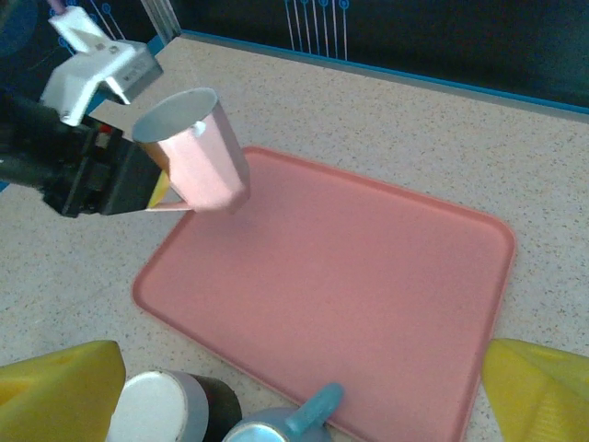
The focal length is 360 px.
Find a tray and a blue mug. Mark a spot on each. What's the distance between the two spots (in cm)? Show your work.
Tray: pixel (356, 281), depth ≈ 39.5 cm
Blue mug: pixel (272, 424), depth ≈ 24.2 cm
Gap across the image ≈ 11.0 cm
Depth gap = 39.5 - 24.2 = 15.3 cm
Straight-line distance = √(gap across the image² + depth gap²) = √(11.0² + 15.3²) = 18.8 cm
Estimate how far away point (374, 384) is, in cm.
33.7
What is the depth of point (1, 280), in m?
0.48
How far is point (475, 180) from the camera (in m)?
0.44
